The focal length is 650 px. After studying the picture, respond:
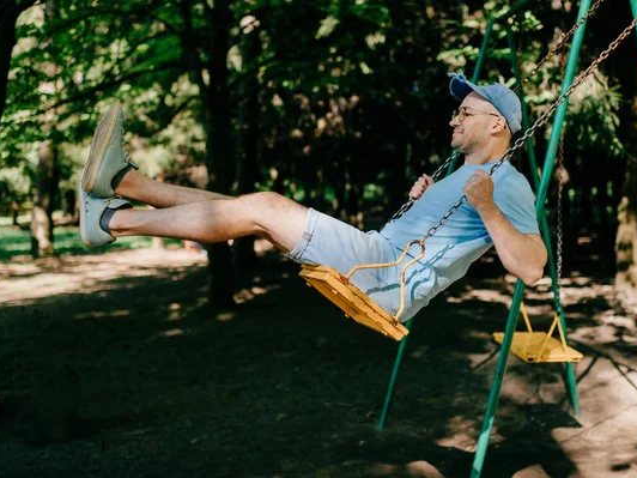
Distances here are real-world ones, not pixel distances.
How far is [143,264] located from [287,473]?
1243 centimetres

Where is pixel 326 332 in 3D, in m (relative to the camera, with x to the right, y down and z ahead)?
(0.10, 1.24, 8.69)

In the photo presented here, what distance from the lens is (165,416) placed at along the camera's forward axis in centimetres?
582

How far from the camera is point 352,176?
17.6 m

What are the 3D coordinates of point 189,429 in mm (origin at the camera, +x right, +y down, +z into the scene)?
(-1066, 1579, 5439)

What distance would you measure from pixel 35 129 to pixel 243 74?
120 inches

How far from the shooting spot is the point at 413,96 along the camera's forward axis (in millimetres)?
12644

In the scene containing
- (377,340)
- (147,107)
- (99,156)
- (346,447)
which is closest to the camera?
(99,156)

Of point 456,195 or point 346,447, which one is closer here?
point 456,195

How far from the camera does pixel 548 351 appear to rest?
465cm

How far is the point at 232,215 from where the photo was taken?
3.01 m

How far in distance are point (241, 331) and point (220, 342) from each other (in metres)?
0.54

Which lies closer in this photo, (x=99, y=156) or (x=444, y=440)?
(x=99, y=156)

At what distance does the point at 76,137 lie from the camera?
33.1ft

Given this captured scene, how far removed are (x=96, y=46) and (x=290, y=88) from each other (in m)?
3.32

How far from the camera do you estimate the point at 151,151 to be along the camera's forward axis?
70.5ft

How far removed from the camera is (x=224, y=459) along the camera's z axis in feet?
15.4

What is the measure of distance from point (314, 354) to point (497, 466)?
3.55 meters

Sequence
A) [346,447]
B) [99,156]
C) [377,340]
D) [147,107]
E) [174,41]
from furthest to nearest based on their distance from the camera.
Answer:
[147,107] → [174,41] → [377,340] → [346,447] → [99,156]

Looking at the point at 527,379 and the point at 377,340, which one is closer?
the point at 527,379

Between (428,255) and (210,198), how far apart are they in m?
1.10

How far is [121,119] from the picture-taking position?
331cm

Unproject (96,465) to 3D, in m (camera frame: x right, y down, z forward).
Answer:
(-1.57, 1.60, 4.66)
